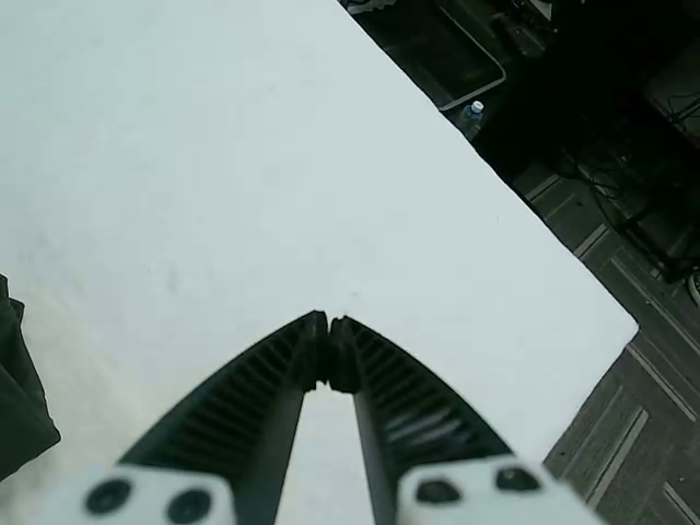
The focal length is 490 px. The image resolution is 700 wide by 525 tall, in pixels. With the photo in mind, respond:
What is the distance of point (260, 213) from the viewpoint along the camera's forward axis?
377 mm

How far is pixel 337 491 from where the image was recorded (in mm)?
302

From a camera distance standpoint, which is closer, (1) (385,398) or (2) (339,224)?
(1) (385,398)

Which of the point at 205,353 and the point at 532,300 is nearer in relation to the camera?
the point at 205,353

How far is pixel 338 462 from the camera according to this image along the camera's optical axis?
1.018ft

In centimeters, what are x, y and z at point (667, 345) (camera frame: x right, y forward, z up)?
(101.8, 163.8, -27.2)

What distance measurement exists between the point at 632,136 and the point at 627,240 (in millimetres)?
509

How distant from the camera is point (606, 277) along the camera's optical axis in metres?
1.69

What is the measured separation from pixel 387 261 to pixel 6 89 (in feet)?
1.01

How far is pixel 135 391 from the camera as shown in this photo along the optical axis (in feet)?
0.95

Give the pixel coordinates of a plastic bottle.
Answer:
[475,109]

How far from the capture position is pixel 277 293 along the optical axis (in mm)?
350

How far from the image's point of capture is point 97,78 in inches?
15.22

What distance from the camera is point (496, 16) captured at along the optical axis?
7.048 feet

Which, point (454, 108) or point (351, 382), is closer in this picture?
point (351, 382)

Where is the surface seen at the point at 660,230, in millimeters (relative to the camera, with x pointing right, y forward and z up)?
(1139, 1880, 125)

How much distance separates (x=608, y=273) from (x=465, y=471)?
5.993 ft

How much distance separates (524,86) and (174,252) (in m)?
1.42
